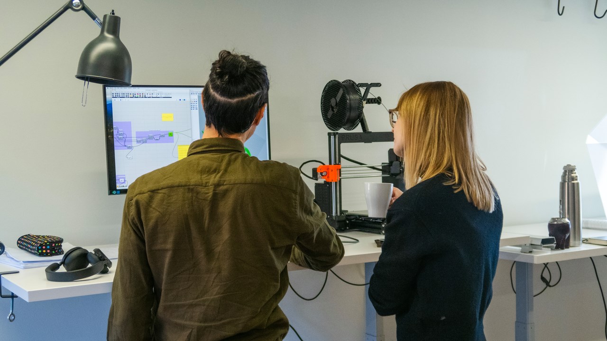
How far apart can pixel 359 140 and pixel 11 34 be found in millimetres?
1308

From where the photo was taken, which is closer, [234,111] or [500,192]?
[234,111]

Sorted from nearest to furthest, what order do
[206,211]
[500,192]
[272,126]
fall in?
[206,211], [272,126], [500,192]

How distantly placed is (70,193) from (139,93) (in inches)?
19.4

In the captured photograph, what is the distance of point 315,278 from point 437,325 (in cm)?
141

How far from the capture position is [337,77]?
2484mm

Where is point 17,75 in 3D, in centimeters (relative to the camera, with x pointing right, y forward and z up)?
(-101, 191, 34)

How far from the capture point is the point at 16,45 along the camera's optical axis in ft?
4.98

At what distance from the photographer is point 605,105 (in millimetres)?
3195

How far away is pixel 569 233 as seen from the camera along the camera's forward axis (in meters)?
2.15

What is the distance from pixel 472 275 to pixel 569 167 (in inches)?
54.1

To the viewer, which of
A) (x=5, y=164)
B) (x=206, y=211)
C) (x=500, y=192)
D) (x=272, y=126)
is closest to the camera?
(x=206, y=211)

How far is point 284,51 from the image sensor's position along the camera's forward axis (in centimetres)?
237

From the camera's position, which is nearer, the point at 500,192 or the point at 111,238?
the point at 111,238

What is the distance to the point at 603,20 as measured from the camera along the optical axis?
10.3 feet

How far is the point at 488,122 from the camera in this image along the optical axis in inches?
112

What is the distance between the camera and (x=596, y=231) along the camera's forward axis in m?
2.61

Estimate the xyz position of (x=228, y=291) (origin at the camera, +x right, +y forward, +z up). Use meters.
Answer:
(-0.15, 1.11, -0.25)

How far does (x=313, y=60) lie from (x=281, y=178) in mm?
1382

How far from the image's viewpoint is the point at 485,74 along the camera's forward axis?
9.29 ft

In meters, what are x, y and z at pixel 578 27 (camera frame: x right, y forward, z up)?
(1.57, 3.07, 0.81)

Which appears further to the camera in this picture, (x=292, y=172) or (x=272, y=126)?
(x=272, y=126)

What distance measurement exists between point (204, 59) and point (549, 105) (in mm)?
1956
